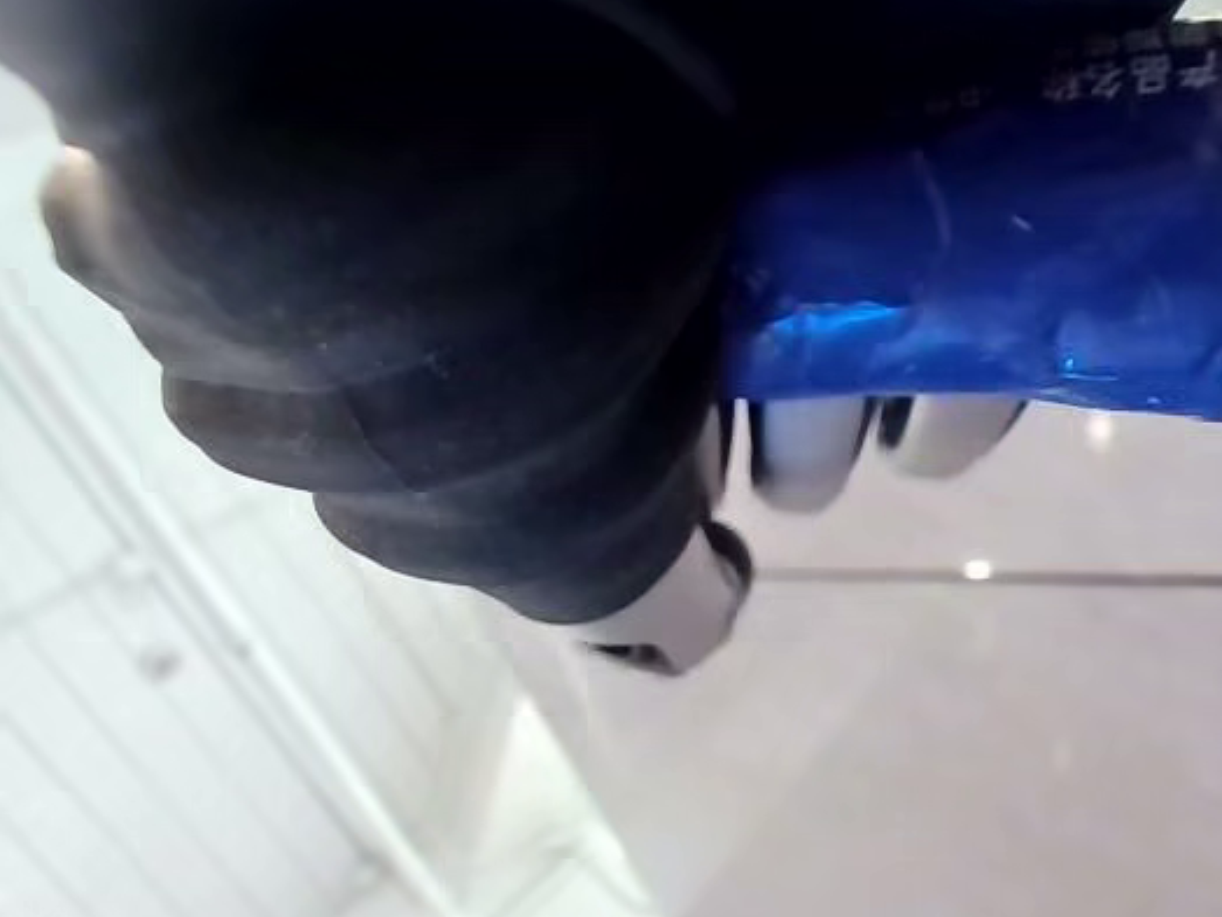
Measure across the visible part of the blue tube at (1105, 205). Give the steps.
Physical span ≈ 3.7 cm
Edge pixels: (1105, 40), (1105, 407)
Span in the image = 407 − 40 = 367 px
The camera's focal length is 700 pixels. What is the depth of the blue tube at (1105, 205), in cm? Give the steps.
Distance from the camera = focal length × physical span / span in the image = 700 × 3.7 / 367 = 7.1 cm
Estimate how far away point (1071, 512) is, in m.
0.432
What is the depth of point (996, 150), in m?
0.073
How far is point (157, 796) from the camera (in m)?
1.391
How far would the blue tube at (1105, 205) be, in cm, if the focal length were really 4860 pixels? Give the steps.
Distance from the camera = focal length × physical span / span in the image = 4860 × 3.7 / 367 = 49.0 cm
